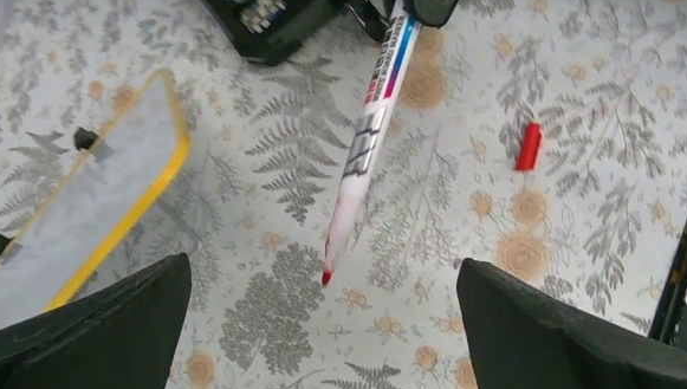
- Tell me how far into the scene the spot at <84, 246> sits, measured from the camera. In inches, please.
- 10.8 in
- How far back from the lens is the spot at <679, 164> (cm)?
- 41.0 cm
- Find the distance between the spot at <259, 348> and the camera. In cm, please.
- 46.4 cm
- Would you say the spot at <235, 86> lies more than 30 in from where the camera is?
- no
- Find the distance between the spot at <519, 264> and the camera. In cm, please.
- 42.6 cm
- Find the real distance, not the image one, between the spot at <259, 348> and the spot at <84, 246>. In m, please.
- 0.231 m
